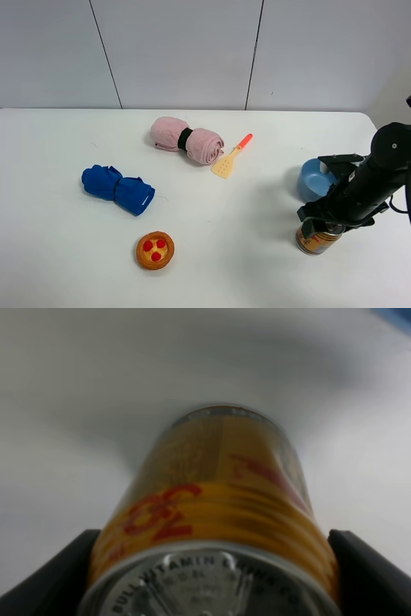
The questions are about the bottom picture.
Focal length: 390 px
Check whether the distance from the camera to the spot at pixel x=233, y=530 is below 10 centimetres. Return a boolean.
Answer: True
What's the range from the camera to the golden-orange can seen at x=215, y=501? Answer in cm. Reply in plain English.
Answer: The camera sees the golden-orange can seen at x=215, y=501 at a depth of 8.8 centimetres.
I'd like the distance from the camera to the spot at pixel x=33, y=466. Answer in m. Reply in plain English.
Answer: The depth of the spot at pixel x=33, y=466 is 0.176 metres.
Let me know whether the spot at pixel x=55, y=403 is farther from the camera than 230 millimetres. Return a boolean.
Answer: False
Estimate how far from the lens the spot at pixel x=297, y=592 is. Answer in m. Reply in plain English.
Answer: From the viewpoint of this photo, the spot at pixel x=297, y=592 is 0.082 metres away.
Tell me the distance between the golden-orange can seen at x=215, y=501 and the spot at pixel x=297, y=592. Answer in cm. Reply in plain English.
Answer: The segment joining the golden-orange can seen at x=215, y=501 and the spot at pixel x=297, y=592 has a length of 2.6 centimetres.
